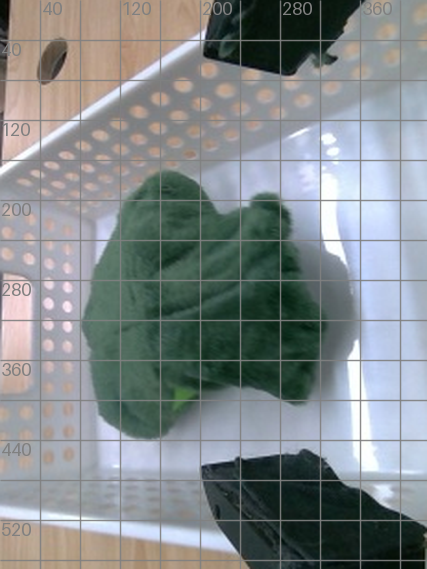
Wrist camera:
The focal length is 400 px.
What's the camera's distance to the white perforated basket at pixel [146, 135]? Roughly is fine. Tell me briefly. 24 centimeters from the camera.
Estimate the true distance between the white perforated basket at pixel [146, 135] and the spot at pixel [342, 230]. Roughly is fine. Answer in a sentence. I'd say 12 centimeters.
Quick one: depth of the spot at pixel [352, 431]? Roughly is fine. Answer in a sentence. That's 19 centimeters.
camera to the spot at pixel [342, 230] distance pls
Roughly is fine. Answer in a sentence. That's 21 centimeters.
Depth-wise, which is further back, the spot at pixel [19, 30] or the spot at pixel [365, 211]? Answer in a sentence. The spot at pixel [19, 30] is deeper.
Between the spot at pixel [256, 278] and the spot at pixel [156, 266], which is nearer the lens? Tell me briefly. Going with the spot at pixel [256, 278].
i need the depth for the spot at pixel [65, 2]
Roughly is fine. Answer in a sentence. The spot at pixel [65, 2] sits about 43 centimeters away.
